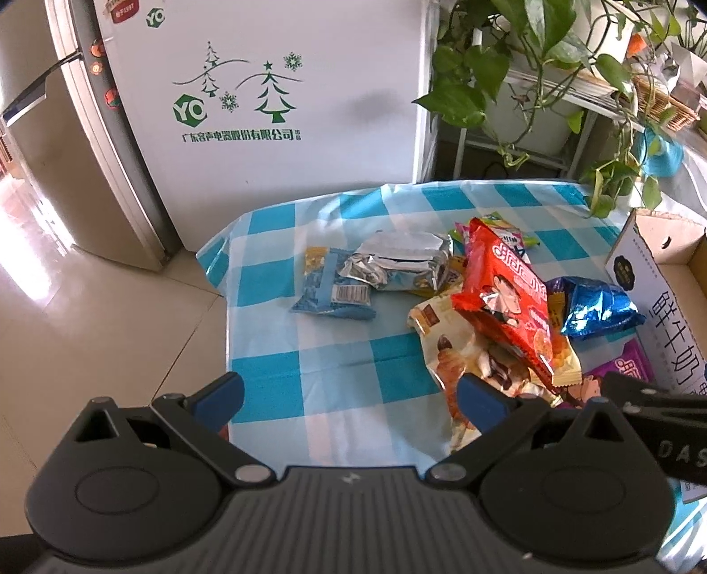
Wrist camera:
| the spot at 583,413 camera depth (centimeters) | 7.0 |
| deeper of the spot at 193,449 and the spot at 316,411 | spot at 316,411 |
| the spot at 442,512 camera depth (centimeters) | 4.7 |
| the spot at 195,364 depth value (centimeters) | 57.4 |
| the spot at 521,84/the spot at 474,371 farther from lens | spot at 521,84 |
